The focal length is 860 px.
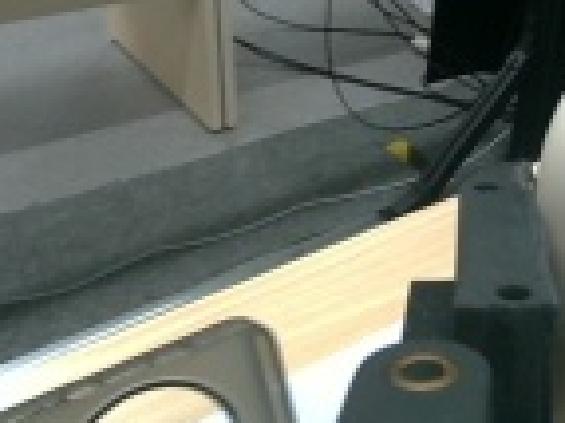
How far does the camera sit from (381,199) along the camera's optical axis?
1.73 metres

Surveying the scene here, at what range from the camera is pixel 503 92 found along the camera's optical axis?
161.1 centimetres

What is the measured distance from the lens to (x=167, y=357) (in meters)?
0.25

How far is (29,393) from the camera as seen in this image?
48.3 cm

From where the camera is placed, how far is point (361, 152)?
6.131 ft

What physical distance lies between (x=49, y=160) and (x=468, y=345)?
1.88 meters

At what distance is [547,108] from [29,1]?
37.83 inches

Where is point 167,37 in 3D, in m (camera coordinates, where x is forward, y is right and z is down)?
(1.991, -0.238, -0.384)

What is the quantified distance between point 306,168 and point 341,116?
22.9cm

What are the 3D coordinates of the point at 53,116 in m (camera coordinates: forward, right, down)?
(2.026, -0.475, -0.208)

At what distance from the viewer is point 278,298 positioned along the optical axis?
0.53 metres

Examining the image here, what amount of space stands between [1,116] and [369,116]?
78.2 cm

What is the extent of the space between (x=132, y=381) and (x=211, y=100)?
5.605 feet

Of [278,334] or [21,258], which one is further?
[21,258]

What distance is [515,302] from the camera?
0.07 metres

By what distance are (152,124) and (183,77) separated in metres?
0.12

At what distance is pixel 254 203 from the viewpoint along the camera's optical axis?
1733mm

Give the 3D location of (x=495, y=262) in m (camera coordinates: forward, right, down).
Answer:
(0.083, 0.021, 0.005)

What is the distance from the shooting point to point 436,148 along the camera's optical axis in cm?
186.5
